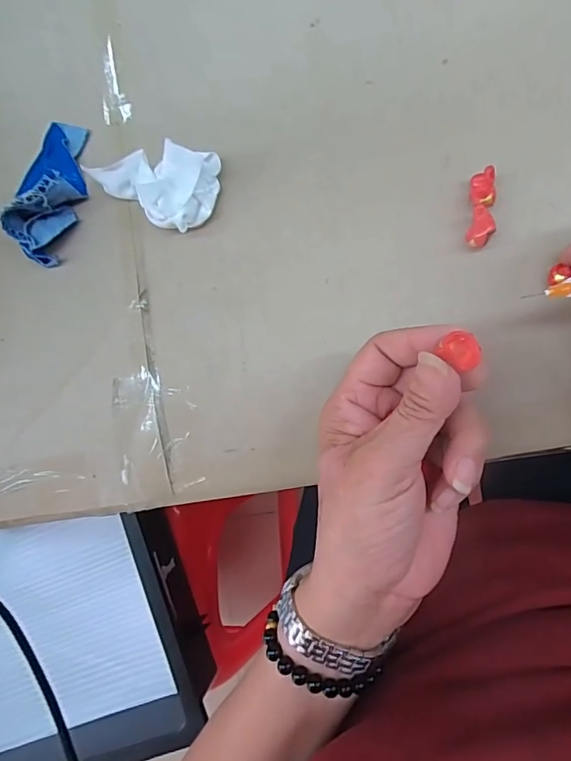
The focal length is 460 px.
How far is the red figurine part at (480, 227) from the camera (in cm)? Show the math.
Edges: (487, 207), (475, 249)
Real span ~ 2.3 cm
Span in pixels = sqrt((487 - 475)**2 + (249 - 207)**2) = 44 px
Distance from the camera = focal length * real span / span in pixels = 460 * 2.3 / 44 = 24.0 cm
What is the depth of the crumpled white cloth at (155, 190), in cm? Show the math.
Edges: (82, 168), (215, 207)
Real span ~ 8.1 cm
Span in pixels = sqrt((215 - 82)**2 + (207 - 168)**2) = 139 px
Distance from the camera = focal length * real span / span in pixels = 460 * 8.1 / 139 = 26.8 cm
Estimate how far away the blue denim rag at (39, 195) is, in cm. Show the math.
Edges: (85, 128), (28, 258)
Real span ~ 8.8 cm
Span in pixels = sqrt((85 - 28)**2 + (258 - 128)**2) = 142 px
Distance from the camera = focal length * real span / span in pixels = 460 * 8.8 / 142 = 28.5 cm
